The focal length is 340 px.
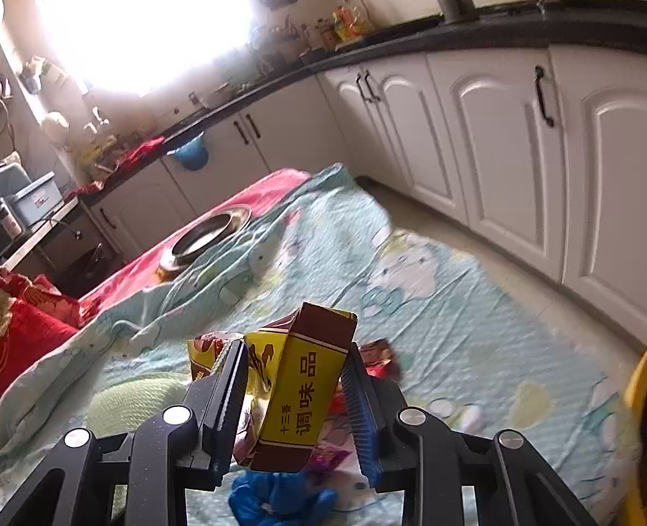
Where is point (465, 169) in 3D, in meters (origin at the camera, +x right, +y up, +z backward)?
(0.432, 0.280, -0.926)

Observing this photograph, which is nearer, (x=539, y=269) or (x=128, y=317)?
(x=128, y=317)

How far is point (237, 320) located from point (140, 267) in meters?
0.414

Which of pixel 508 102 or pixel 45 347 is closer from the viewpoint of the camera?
pixel 45 347

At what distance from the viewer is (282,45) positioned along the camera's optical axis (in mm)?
1735

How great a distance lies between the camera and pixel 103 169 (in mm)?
1431

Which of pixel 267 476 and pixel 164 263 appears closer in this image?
pixel 267 476

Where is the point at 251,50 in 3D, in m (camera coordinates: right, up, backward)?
(-0.411, 1.303, -1.733)

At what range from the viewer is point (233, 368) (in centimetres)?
9.8

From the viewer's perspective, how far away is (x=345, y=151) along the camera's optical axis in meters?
1.682

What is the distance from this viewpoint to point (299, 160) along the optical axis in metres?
1.615

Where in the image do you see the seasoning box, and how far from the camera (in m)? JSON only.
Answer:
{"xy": [303, 392], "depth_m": 0.099}

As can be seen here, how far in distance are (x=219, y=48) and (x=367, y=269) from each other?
1991 millimetres

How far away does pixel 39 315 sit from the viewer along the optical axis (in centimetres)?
43.1

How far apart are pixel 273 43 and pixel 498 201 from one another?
164.5 cm

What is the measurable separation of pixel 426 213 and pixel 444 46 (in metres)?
0.818

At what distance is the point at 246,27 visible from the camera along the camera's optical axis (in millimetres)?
1677

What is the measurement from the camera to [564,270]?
2.336ft
